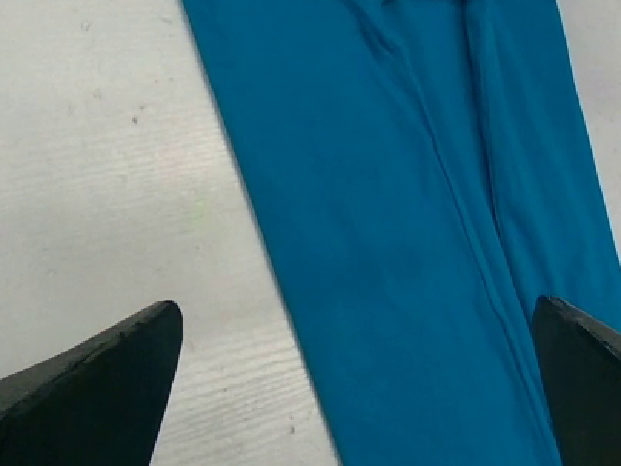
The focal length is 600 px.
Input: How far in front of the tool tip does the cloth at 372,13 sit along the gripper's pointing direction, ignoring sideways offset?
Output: 0.207 metres
